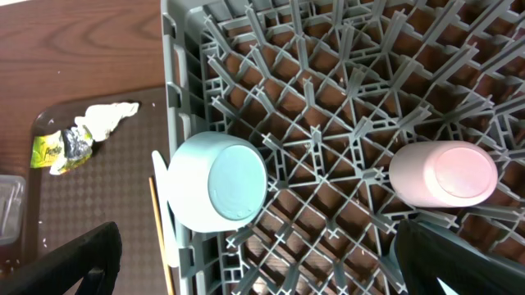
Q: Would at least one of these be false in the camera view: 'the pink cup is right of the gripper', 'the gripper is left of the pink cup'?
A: no
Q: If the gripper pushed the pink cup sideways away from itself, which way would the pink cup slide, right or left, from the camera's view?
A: right
